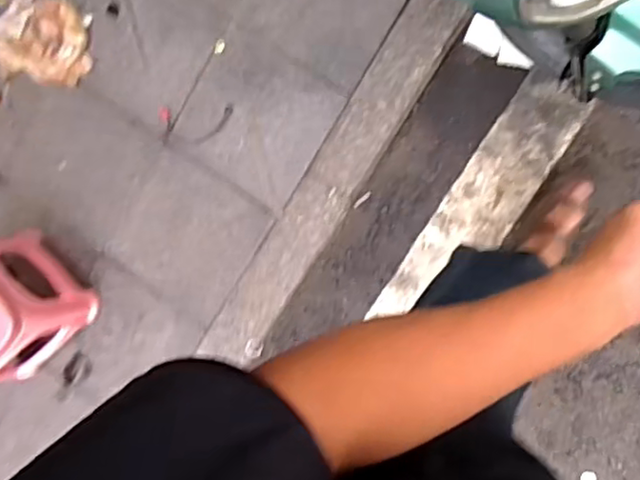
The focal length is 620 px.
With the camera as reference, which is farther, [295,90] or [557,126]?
[295,90]

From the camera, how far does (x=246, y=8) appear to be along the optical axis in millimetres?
1271

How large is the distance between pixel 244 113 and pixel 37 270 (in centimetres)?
54.5

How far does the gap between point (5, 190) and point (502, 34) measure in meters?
1.114

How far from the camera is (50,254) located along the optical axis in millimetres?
1478

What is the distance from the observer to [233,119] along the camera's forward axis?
1346mm

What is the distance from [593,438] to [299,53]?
3.238ft

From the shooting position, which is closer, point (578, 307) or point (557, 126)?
point (578, 307)

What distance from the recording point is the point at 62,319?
140.6cm

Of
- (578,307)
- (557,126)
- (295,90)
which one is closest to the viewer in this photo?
(578,307)

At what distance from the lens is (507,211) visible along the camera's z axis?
48.16 inches

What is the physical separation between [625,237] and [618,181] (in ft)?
2.742

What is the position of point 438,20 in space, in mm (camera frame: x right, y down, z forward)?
(235, -427, 1167)

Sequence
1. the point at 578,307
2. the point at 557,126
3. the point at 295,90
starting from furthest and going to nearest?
the point at 295,90, the point at 557,126, the point at 578,307

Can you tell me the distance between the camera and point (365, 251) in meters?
1.323

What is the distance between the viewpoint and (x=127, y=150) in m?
1.440

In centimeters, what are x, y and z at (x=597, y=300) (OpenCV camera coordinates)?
(19.2, 4.2, 40.3)

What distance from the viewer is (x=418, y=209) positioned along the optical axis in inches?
50.37

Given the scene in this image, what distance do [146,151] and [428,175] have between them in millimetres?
611

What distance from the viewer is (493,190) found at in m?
1.226

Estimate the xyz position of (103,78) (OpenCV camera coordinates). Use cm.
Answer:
(-43.7, -34.5, 141.2)

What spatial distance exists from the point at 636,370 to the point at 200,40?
44.11 inches

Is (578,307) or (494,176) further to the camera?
(494,176)
